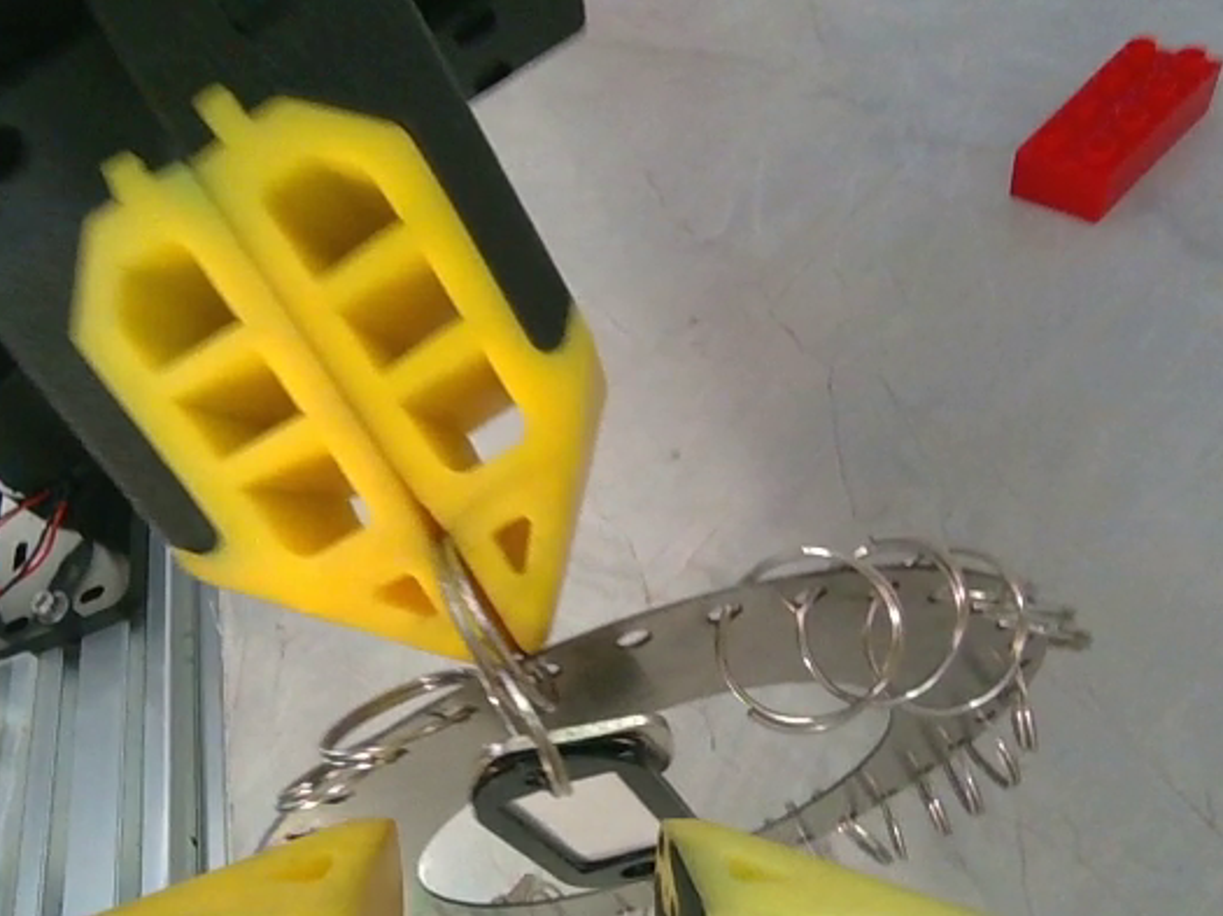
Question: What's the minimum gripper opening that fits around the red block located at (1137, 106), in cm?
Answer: Close to 3.5 centimeters.

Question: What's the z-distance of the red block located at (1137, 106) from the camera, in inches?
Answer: The depth is 11.7 inches.

